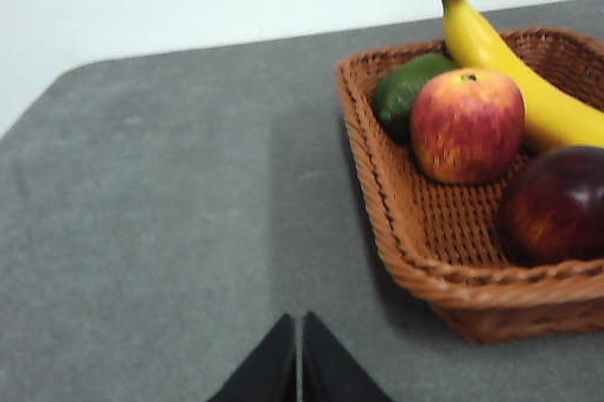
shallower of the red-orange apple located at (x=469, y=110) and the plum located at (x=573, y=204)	plum
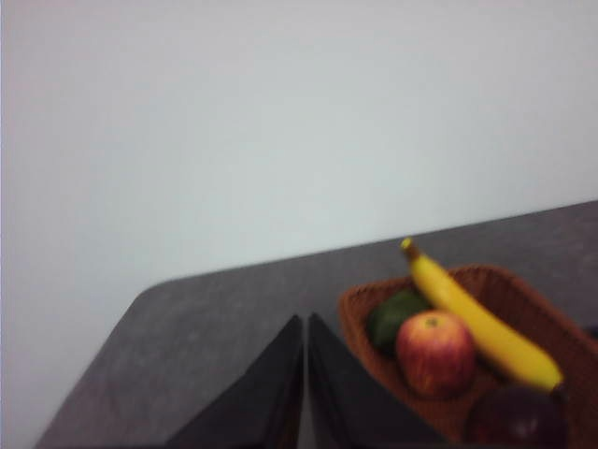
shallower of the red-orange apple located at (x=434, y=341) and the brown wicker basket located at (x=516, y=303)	red-orange apple
